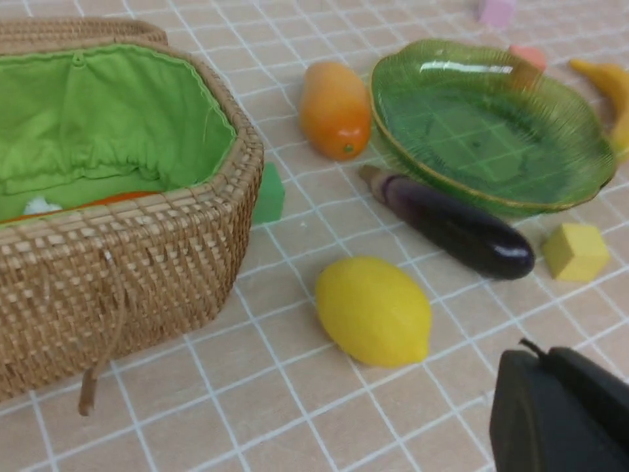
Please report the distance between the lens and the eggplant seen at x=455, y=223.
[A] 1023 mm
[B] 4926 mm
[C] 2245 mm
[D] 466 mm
D
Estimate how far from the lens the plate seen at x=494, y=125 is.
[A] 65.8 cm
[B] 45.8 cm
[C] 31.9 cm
A
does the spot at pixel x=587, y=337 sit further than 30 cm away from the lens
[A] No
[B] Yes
B
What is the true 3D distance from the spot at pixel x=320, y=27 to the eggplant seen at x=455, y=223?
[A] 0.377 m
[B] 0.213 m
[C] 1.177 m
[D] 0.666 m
A
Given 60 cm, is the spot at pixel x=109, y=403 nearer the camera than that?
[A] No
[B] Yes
B
